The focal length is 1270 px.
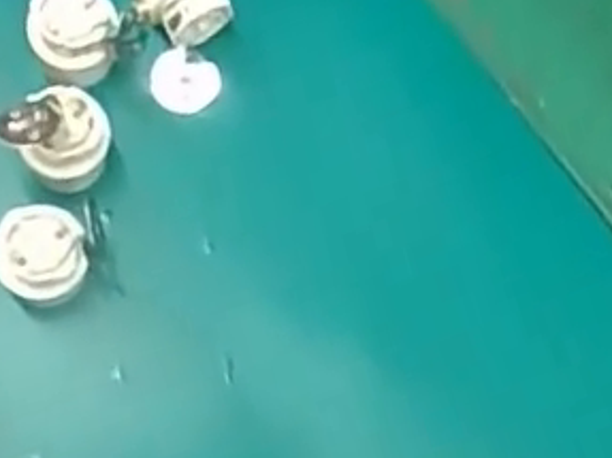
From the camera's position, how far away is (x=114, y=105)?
1.034 feet

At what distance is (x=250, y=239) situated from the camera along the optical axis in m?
0.311

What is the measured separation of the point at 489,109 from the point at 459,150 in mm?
13

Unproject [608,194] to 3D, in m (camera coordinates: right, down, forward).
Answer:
(0.075, -0.009, 0.325)

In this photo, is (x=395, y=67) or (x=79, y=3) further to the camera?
(x=395, y=67)

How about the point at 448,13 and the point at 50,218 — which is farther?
the point at 448,13

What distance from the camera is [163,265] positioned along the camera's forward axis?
1.016 ft

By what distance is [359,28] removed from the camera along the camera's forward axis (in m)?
0.329

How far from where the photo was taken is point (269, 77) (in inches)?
12.74

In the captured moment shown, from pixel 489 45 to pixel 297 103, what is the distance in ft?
0.174

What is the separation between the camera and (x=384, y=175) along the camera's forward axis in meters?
0.322

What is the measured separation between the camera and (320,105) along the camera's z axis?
0.323 m

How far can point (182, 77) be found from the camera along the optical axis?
0.316m

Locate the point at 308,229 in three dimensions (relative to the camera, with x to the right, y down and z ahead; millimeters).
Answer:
(0, 0, 316)

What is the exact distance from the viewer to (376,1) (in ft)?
1.084

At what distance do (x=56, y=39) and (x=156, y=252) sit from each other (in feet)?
0.188

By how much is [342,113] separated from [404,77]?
0.061ft

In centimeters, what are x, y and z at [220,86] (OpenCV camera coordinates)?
(-2.2, -3.6, 31.8)

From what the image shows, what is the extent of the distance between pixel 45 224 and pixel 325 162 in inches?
2.98
